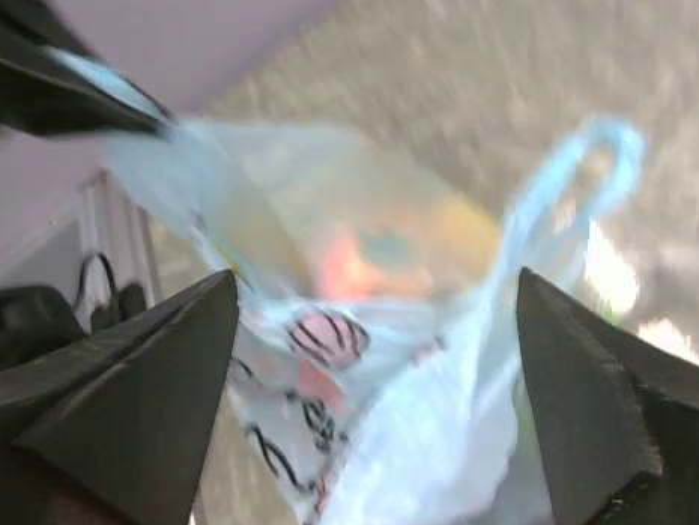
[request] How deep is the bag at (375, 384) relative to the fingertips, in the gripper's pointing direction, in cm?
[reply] 5.8 cm more.
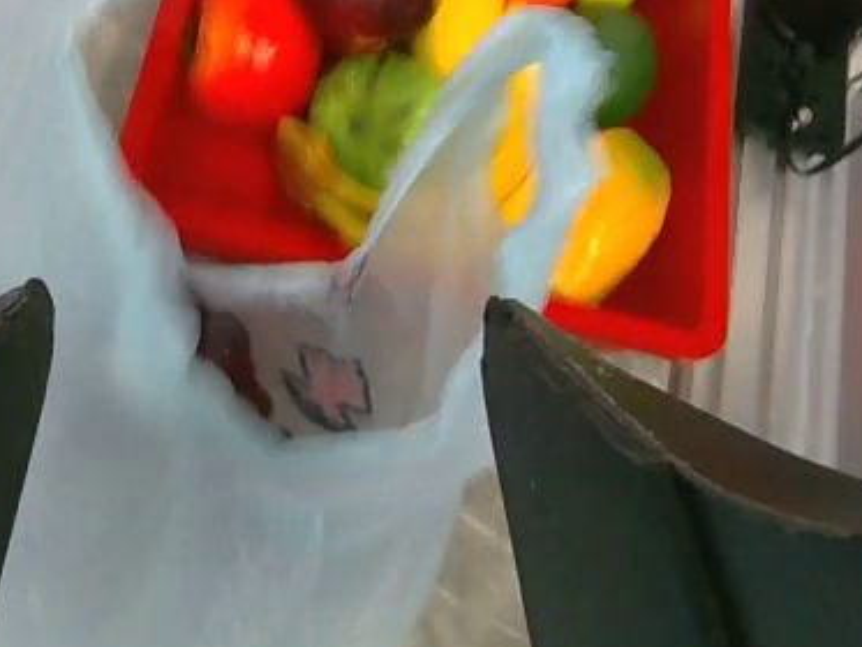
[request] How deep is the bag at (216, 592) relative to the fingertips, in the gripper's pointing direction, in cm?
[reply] 4.1 cm more.
